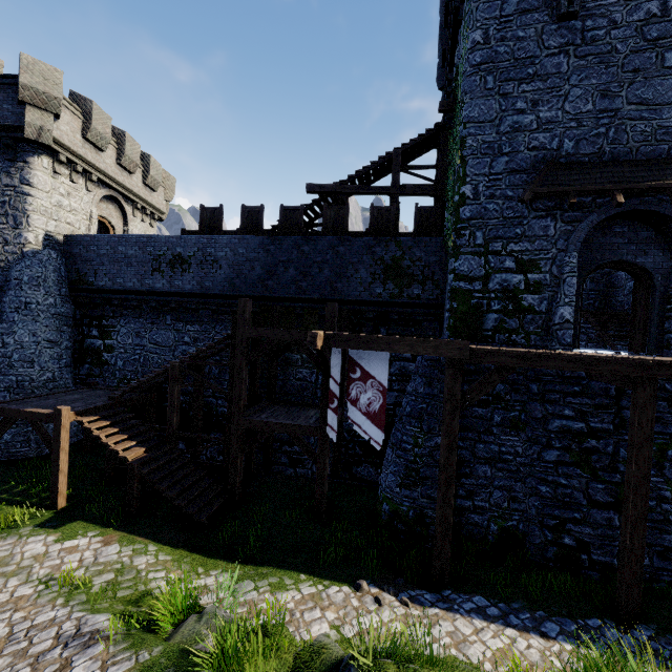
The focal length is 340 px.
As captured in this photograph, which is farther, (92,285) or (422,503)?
(92,285)

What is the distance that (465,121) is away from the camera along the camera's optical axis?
11016 millimetres

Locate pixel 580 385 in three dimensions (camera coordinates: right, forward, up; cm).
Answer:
(706, 972, -144)

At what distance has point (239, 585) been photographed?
781cm

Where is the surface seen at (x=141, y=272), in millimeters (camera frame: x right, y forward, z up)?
(-8963, 15461, 2923)

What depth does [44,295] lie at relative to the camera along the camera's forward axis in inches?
583

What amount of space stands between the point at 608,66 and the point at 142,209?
79.8ft

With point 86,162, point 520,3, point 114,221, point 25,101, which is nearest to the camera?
point 520,3

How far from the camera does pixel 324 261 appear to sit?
549 inches

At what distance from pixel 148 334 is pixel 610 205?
60.4 feet

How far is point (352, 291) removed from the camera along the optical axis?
542 inches

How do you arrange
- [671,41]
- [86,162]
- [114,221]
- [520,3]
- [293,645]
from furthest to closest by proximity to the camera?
[114,221] → [86,162] → [520,3] → [671,41] → [293,645]

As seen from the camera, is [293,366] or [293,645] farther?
[293,366]

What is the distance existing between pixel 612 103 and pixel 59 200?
21990 mm

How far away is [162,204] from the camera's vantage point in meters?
23.9

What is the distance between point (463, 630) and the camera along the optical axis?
22.7ft

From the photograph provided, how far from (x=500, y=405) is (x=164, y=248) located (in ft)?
49.3

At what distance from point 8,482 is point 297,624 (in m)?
12.0

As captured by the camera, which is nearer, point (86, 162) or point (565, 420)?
point (565, 420)

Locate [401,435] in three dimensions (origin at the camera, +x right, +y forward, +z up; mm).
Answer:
(2054, 10516, -3105)

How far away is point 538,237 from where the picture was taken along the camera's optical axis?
10.4 m

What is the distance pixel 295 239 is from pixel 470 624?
519 inches

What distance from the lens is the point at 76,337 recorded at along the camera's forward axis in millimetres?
16688
